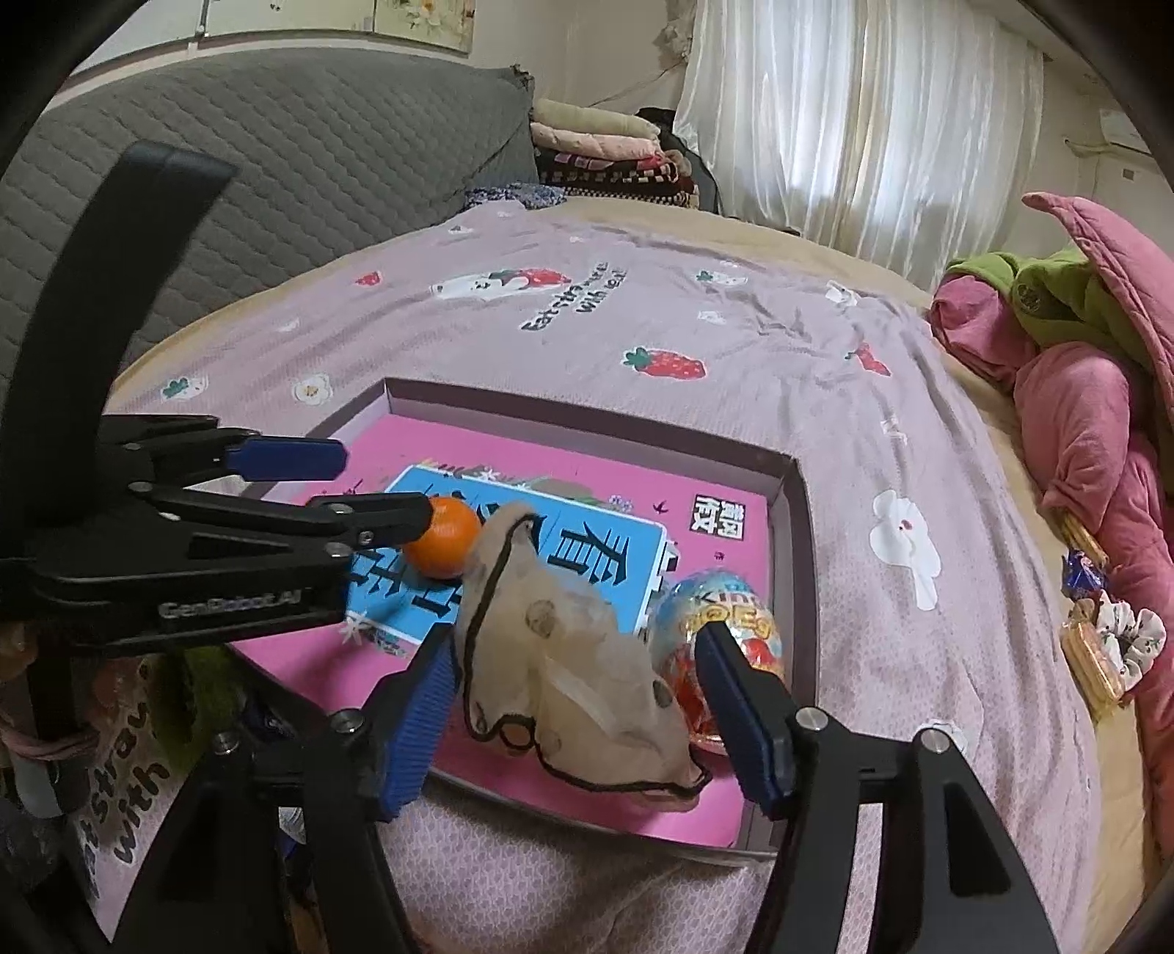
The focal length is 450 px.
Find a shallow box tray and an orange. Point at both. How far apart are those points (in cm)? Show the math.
Shallow box tray: at (588, 423), depth ≈ 29.1 cm
Orange: at (442, 547), depth ≈ 19.7 cm
Offset in the image plane ≈ 10.0 cm
Depth offset = 29.1 − 19.7 = 9.4 cm
Straight-line distance = √(offset in the image plane² + depth offset²) = √(10.0² + 9.4²) = 13.7 cm
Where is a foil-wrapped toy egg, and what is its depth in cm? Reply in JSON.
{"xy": [752, 621], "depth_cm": 14.4}
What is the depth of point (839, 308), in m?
0.57
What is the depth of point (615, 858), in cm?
12.8
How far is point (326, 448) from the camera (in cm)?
17.5
